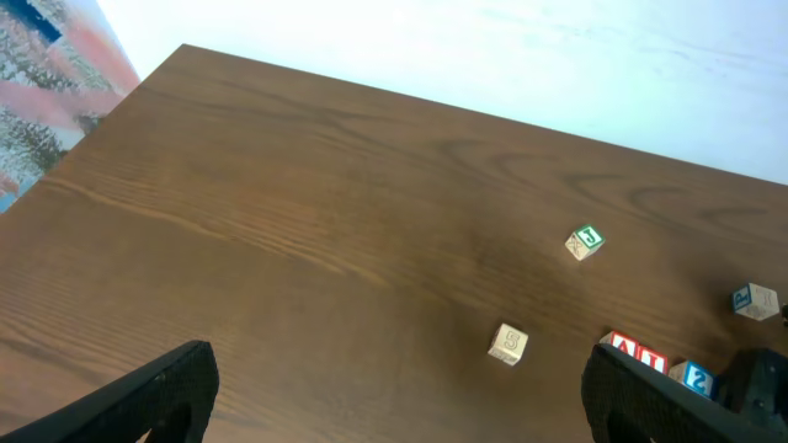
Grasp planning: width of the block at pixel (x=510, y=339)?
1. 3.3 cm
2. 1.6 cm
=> 1
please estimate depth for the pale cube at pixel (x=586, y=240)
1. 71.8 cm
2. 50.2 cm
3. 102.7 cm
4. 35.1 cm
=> 2
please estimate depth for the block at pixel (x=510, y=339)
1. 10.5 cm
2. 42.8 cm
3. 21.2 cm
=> 2
